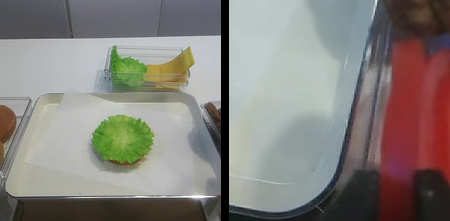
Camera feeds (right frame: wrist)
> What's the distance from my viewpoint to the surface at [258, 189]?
It's about 25.3 cm away.
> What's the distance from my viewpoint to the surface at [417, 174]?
It's about 11.3 cm away.
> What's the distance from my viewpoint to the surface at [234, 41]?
It's about 25.3 cm away.
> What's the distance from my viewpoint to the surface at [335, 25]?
It's about 25.2 cm away.
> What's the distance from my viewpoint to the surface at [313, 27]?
It's about 25.2 cm away.
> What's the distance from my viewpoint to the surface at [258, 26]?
It's about 25.3 cm away.
